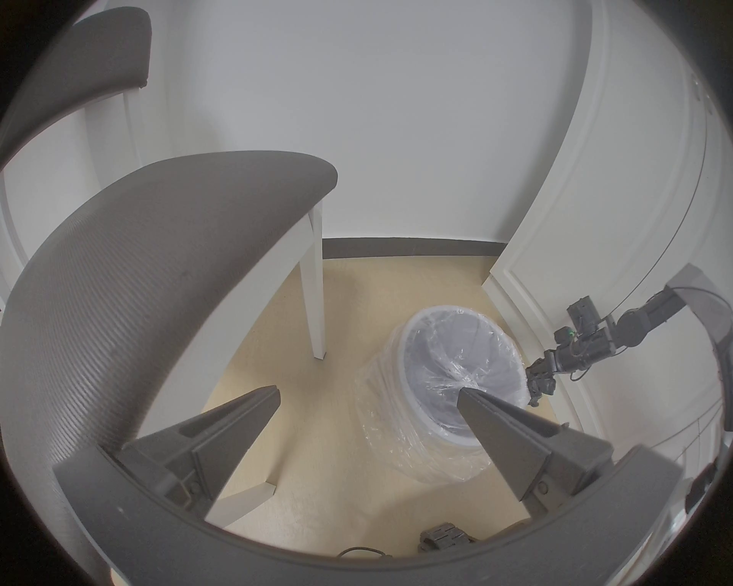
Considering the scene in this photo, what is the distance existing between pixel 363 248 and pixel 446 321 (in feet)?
1.594

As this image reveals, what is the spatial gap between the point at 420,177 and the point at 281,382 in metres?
0.724

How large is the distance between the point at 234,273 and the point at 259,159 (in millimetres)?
157

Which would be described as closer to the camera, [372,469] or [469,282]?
[372,469]

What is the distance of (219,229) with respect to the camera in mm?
77

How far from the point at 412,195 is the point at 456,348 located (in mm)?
516

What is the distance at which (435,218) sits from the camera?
2.353ft

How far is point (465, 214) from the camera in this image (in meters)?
0.728

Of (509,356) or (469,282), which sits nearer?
(509,356)

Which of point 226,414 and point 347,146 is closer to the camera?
point 226,414

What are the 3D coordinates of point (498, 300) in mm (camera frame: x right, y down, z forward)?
(521, 25, 694)

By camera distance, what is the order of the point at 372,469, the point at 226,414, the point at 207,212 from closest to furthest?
the point at 226,414 < the point at 207,212 < the point at 372,469

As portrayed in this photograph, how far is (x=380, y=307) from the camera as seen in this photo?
0.627 m

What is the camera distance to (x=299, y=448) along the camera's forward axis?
1.110ft

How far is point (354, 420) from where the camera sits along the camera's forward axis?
398mm

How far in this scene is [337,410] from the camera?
40.7cm

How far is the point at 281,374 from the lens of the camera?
439 millimetres

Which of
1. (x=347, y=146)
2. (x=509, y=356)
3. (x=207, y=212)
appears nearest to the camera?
(x=207, y=212)

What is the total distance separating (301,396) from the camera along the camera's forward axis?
415 millimetres

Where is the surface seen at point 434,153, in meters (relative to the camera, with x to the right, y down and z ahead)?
(0.213, -0.440, 0.520)

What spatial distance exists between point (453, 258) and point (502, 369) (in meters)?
0.678

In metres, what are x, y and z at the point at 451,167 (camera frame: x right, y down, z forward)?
(0.285, -0.426, 0.562)

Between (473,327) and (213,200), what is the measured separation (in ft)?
1.327
